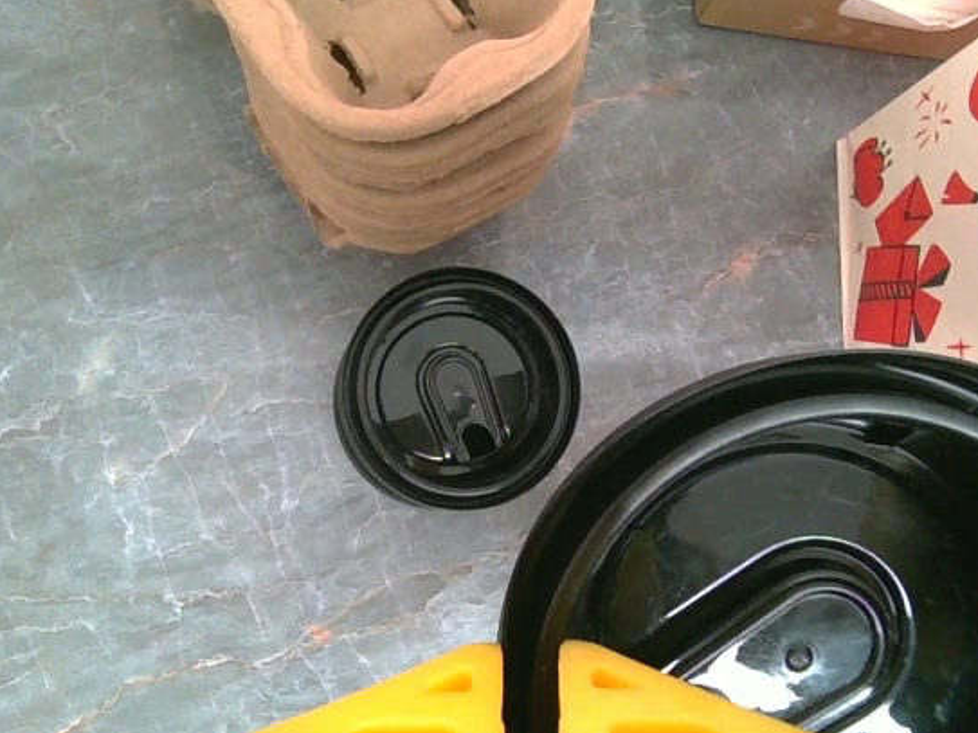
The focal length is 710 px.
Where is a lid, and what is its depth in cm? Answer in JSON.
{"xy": [460, 388], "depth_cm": 27.6}
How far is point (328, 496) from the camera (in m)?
0.30
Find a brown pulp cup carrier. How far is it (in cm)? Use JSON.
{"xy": [371, 85], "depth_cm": 24.3}
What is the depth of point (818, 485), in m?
0.11
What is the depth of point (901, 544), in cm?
10.9
